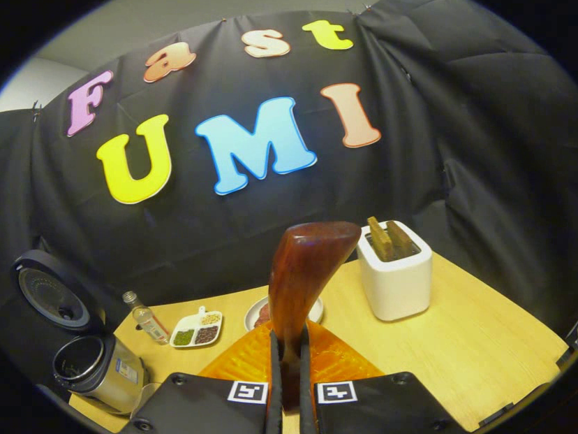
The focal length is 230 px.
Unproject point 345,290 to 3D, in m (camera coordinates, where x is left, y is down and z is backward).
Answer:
(-0.149, 0.218, -0.554)

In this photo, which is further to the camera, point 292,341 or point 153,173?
point 153,173

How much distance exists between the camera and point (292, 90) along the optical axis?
0.749 metres

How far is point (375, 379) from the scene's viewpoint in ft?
0.196

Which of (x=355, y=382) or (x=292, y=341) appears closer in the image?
(x=355, y=382)

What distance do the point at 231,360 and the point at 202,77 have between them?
97.5cm

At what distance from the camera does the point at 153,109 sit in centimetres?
66.0

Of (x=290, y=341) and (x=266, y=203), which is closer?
(x=290, y=341)

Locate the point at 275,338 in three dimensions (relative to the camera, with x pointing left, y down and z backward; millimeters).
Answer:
(8, 74, -106)

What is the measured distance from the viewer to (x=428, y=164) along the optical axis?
78.5 cm

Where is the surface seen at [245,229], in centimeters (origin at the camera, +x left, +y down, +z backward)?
(15.6, 5.0, -79.4)

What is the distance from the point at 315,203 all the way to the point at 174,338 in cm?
69.8

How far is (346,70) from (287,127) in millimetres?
446

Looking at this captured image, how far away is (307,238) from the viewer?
84 mm

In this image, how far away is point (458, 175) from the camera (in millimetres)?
690

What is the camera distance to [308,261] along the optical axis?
8.5cm

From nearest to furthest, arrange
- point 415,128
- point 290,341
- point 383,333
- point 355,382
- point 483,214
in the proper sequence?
point 355,382
point 290,341
point 383,333
point 483,214
point 415,128

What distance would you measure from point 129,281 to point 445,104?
4.932 ft

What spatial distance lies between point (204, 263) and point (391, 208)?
78.6 centimetres

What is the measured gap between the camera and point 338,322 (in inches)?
17.32

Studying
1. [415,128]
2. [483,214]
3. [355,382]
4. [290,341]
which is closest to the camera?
[355,382]

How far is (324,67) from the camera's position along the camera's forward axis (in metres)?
0.753

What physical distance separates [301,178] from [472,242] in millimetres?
731
